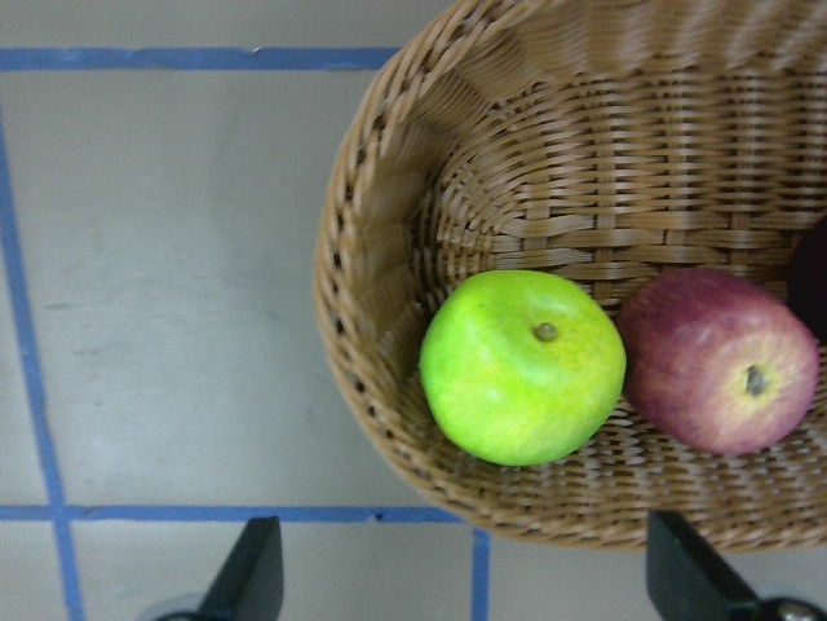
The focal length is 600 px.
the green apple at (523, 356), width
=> 3.2 inches.
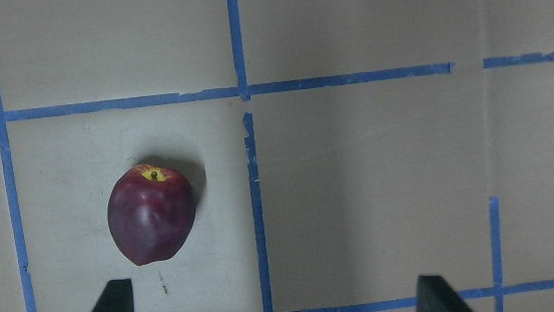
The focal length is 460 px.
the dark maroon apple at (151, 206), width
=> 3.0 inches.
